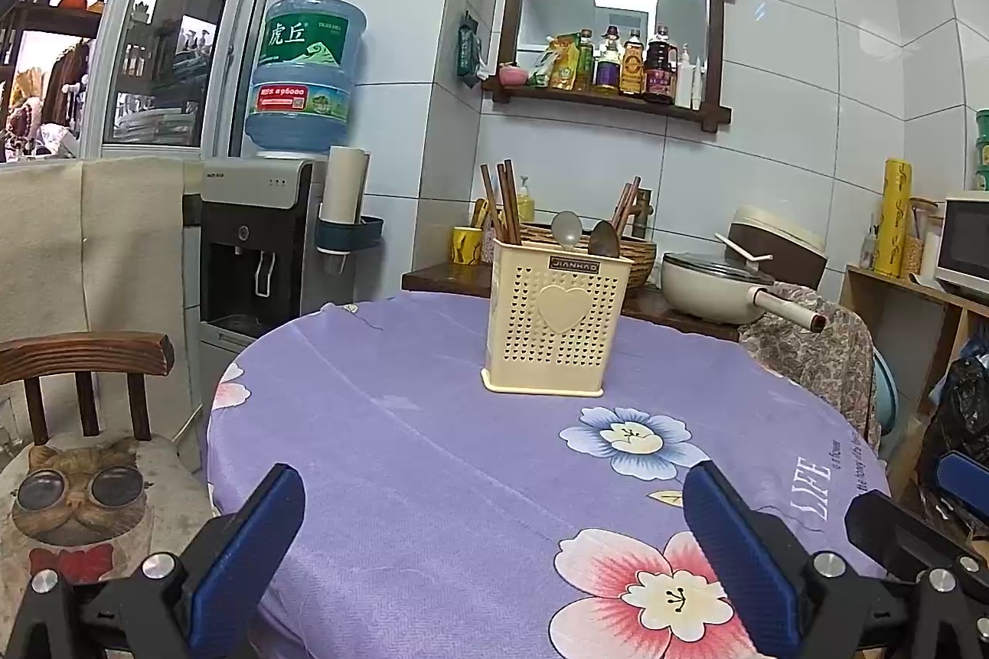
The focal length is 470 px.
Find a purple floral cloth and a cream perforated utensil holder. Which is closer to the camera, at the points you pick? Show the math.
Purple floral cloth: pixel (494, 568), depth ~ 24.7 cm
Cream perforated utensil holder: pixel (553, 312), depth ~ 48.0 cm
Compare the depths: 24.7 < 48.0
Closer to the camera: purple floral cloth
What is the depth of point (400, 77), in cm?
106.7
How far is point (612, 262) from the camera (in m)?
0.471
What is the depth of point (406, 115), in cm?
108.9
